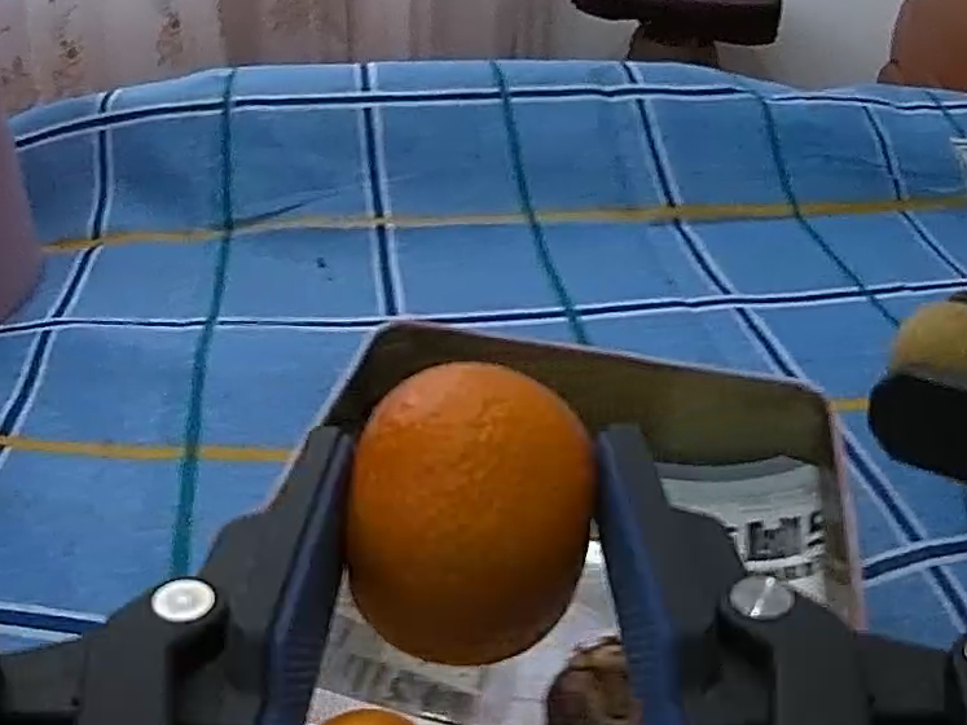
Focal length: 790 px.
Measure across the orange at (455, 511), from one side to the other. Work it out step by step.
Physical span: about 3.3 cm
Edge pixels: (348, 497), (588, 530)
Apparent span = sqrt((588 - 348)^2 + (530 - 497)^2) = 242 px
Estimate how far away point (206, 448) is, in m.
0.261
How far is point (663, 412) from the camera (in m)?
0.248
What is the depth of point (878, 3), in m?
2.207
